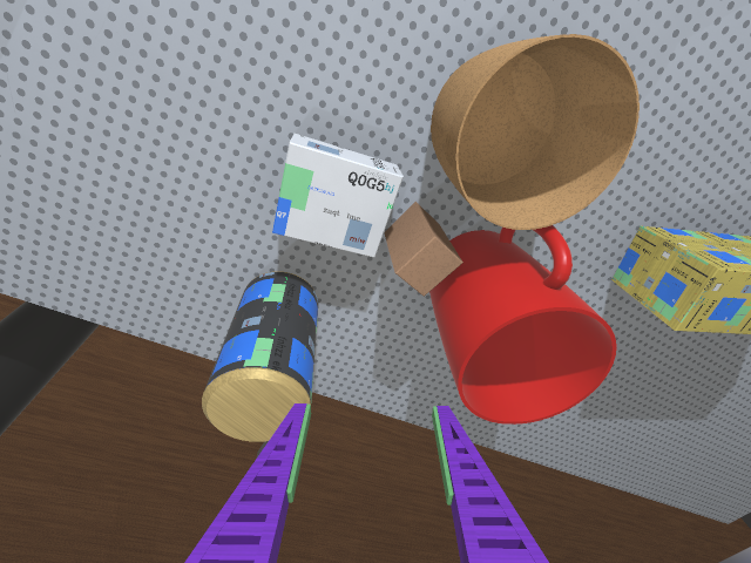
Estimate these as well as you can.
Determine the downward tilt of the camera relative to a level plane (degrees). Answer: 58°
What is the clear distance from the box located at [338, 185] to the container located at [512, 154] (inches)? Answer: 1.0 inches
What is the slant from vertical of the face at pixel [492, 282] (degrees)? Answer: 2°
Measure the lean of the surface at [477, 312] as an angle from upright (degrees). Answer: 1°
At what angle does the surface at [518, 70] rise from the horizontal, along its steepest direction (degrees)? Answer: 0°
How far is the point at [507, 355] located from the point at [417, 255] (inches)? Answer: 5.1 inches
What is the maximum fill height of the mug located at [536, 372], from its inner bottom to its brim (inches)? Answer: 4.8 inches
